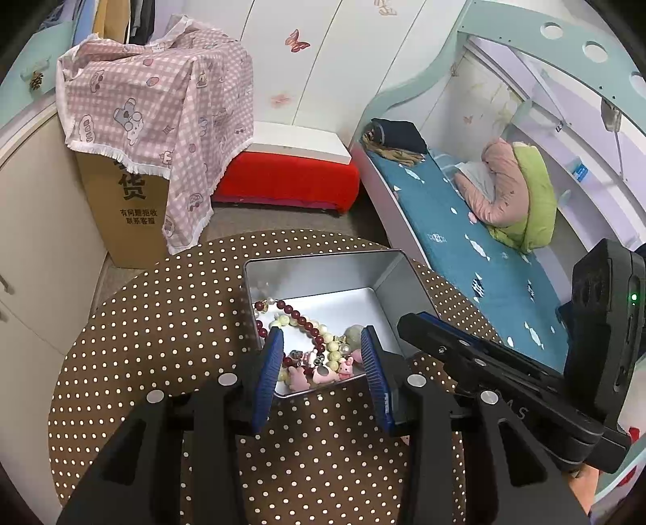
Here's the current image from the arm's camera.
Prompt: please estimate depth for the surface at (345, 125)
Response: Somewhere near 133 centimeters.

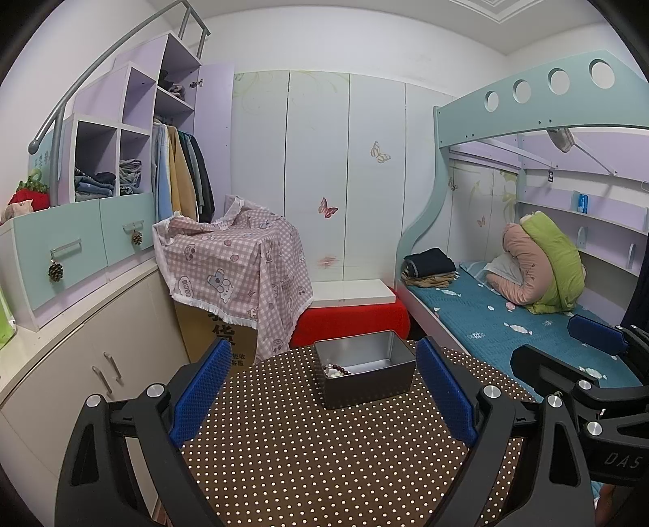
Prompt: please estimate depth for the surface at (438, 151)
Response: Somewhere near 150 centimeters.

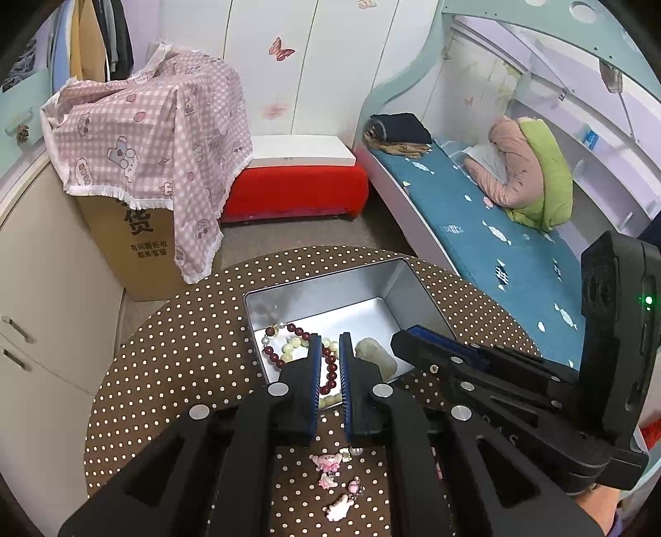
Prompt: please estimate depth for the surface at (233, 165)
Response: Somewhere near 96 centimeters.

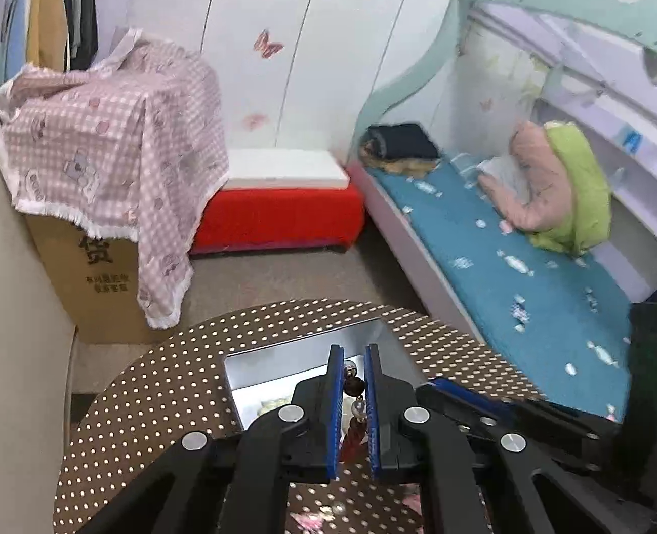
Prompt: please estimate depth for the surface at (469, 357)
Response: Somewhere near 34 centimeters.

